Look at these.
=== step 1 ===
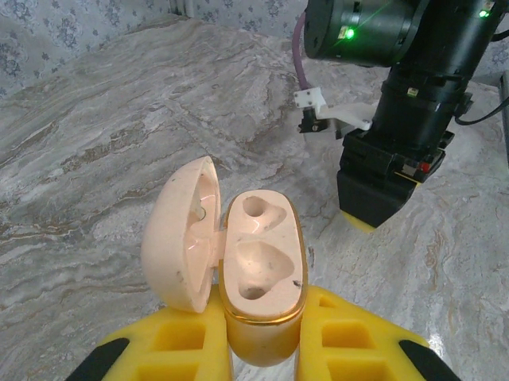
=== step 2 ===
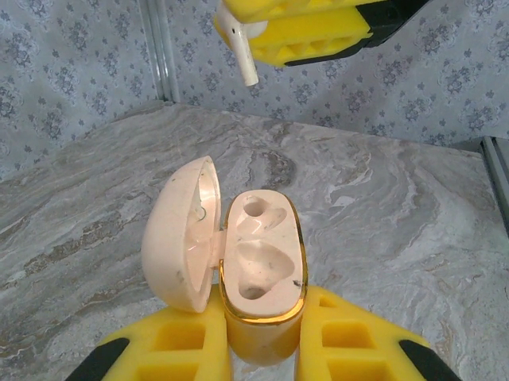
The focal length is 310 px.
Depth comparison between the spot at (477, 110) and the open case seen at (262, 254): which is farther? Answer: The spot at (477, 110).
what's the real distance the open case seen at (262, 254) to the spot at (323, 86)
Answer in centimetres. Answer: About 62.6 centimetres.
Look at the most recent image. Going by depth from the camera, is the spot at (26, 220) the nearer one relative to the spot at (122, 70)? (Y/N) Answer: Y.
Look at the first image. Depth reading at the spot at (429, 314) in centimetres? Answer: About 27.4 centimetres.
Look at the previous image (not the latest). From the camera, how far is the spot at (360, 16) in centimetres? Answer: About 18.6 centimetres.
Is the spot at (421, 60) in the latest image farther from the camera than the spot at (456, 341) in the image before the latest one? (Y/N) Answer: Y.
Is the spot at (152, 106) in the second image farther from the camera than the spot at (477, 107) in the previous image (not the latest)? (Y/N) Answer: Y.
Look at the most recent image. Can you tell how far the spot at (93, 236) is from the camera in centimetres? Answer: About 38.3 centimetres.
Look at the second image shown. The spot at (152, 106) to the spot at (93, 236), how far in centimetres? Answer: About 41.3 centimetres.
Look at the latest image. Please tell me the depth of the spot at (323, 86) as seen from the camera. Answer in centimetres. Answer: About 64.3 centimetres.
